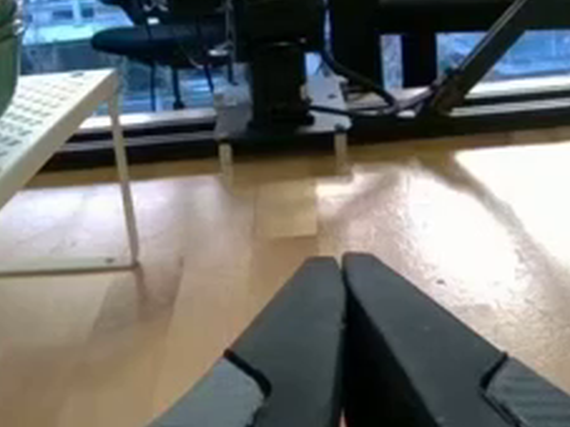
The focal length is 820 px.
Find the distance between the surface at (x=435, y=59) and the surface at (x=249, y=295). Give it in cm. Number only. 82.6
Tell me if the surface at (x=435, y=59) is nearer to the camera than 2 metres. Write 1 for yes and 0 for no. 1
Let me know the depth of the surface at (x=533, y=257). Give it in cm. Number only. 53.6
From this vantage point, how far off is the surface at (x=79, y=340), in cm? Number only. 49.1
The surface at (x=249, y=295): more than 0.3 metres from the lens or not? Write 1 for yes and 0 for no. 1
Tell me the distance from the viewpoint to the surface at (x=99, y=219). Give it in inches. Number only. 26.0
